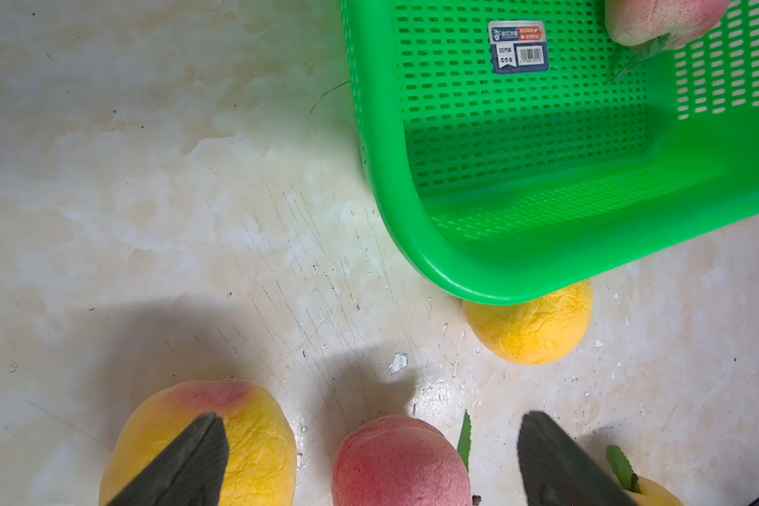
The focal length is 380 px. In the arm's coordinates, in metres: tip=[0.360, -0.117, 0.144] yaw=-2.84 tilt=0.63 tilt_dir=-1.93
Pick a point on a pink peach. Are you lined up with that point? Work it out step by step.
Pink peach: at (401, 496)
Going straight down, the gripper lands at: (273, 324)
Error right in the picture ≈ 0.050 m
Error up in the picture ≈ -0.069 m
Picture right, in the arm's axes = (cos(yaw), sin(yaw)) = (cos(-2.84), sin(-2.84)) = (-0.955, -0.297)
Picture up, in the arm's axes = (-sin(yaw), cos(yaw)) = (0.297, -0.955)
Move = error right × picture right + error up × picture up = 0.050 × (-0.955, -0.297) + (-0.069) × (0.297, -0.955) = (-0.068, 0.051) m
Target = tip + move = (0.360, -0.117) + (-0.068, 0.051) = (0.292, -0.066) m
Distance to move = √((-0.068)² + 0.051²) = 0.085 m
Lined up (within 0.02 m)? 0.085 ≥ 0.02, so no
